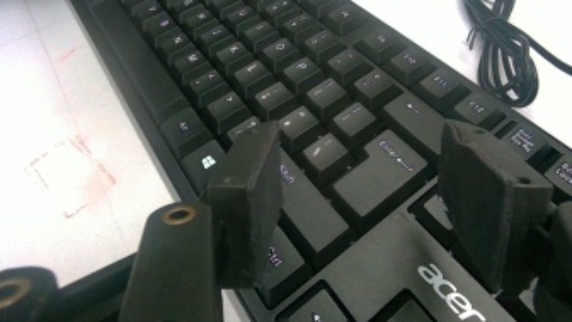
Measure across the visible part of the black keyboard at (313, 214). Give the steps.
True size ≈ 13.0 cm
Endpoints: (247, 313), (424, 51)
Size in the image = √((424 - 247)² + (313 - 51)²) = 316 px
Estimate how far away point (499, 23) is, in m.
0.197
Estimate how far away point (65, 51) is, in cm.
22.6
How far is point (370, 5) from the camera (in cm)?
23.6
